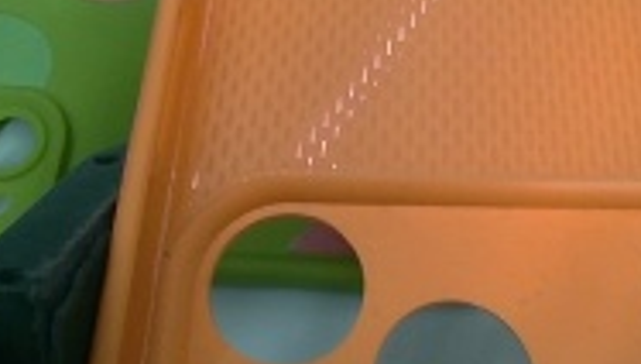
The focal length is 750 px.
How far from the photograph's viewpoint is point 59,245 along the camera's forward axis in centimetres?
6.9

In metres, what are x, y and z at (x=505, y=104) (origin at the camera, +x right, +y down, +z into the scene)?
(0.021, -0.009, 0.083)

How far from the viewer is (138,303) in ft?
0.25

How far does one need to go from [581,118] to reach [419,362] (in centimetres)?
9.7

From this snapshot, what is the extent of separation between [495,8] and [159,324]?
0.171 feet

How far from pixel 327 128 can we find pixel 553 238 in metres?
0.03

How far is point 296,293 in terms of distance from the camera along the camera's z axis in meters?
0.17

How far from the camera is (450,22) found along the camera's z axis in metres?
0.09

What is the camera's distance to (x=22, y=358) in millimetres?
65

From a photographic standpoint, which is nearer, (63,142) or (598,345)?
(598,345)

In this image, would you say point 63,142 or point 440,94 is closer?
point 440,94

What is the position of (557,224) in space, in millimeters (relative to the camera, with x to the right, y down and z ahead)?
(25, 5, 77)

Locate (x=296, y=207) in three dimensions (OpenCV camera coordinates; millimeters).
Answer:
(-2, 3, 80)

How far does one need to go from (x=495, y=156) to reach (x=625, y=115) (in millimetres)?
16

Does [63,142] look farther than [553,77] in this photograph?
Yes

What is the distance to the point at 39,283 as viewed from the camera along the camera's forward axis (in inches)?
2.54

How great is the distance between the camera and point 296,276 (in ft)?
0.53

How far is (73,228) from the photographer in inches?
2.84

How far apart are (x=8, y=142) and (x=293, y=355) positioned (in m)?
0.08

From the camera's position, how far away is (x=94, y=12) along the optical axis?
187mm
